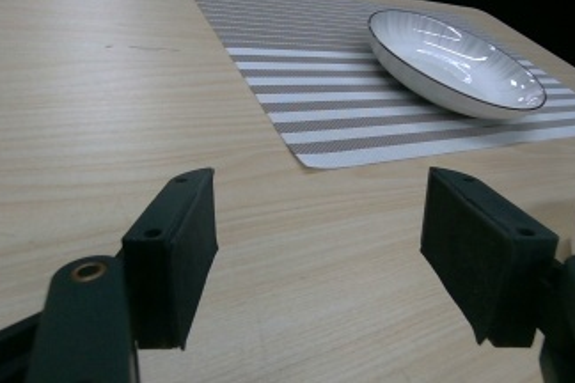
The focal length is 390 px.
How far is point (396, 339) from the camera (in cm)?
17.3
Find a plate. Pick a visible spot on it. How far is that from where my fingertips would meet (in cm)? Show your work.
Where the fingertips would meet: pixel (324, 195), depth ~ 11.4 cm
Plate: pixel (446, 64), depth ~ 42.8 cm
Ahead = object depth - fingertip depth = 42.8 - 11.4 = 31.4 cm
Right of the fingertips ~ 16.3 cm
Down from the fingertips ~ -12.6 cm
Distance = sqrt(ahead**2 + right**2 + down**2) = sqrt(31.4**2 + 16.3**2 + (-12.6)**2) = 37.6 cm
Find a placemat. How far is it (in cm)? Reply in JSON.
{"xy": [352, 121], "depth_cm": 29.5}
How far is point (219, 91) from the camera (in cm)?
27.5
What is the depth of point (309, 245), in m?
0.197
